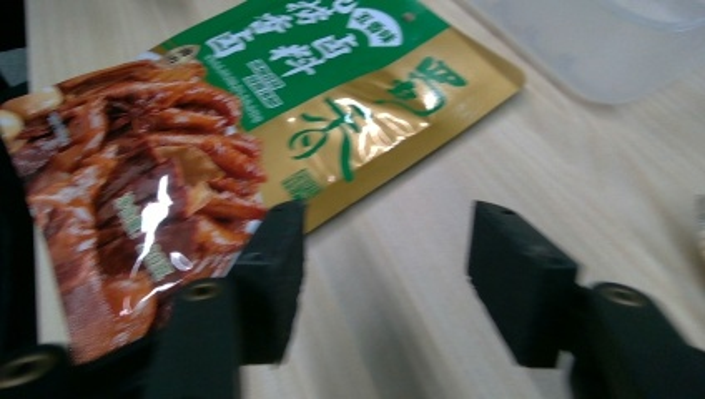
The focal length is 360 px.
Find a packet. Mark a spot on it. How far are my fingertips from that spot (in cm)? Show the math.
Where the fingertips would meet: pixel (380, 227), depth ≈ 11.2 cm
Packet: pixel (291, 100), depth ≈ 17.6 cm
Ahead = object depth - fingertip depth = 17.6 - 11.2 = 6.4 cm
Right of the fingertips ≈ -3.8 cm
Down from the fingertips ≈ -5.7 cm
Total distance = √(ahead² + right² + down²) = √(6.4² + (-3.8)² + (-5.7)²) = 9.4 cm
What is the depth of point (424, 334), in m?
0.132
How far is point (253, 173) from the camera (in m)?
0.158
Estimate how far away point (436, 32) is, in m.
0.204
